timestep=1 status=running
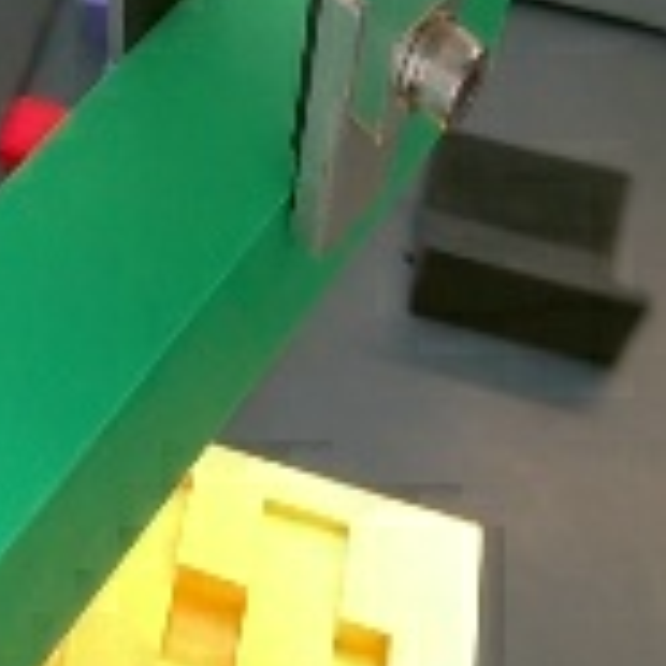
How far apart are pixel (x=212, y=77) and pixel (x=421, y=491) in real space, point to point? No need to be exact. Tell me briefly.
I'd say 33 cm.
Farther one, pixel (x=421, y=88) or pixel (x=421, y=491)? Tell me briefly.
Pixel (x=421, y=491) is further.
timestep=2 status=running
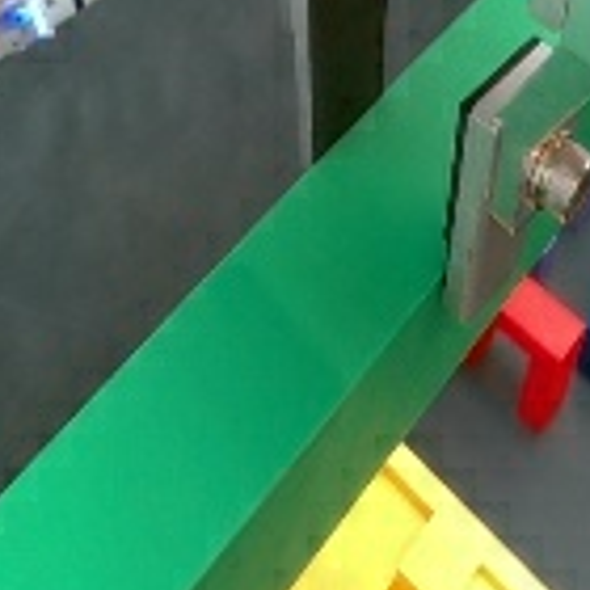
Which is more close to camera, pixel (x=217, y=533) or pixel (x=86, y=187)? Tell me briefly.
It's pixel (x=217, y=533).
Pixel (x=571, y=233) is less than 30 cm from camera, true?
No
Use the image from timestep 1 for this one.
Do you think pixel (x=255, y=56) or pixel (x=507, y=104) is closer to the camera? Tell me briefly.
I'd say pixel (x=255, y=56).
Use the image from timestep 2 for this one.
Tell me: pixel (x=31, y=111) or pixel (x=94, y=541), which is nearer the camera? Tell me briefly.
Pixel (x=94, y=541) is in front.
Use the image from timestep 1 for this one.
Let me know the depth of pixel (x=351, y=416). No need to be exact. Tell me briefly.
Depth: 48 cm.
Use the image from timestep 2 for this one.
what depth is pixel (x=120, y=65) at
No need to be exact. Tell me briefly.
It's roughly 45 cm from the lens.
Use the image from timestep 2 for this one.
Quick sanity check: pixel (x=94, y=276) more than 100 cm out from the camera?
No
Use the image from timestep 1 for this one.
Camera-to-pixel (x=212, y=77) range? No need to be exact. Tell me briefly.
About 15 cm.
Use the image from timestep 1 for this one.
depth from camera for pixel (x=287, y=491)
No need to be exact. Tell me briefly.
I'd estimate 39 cm.
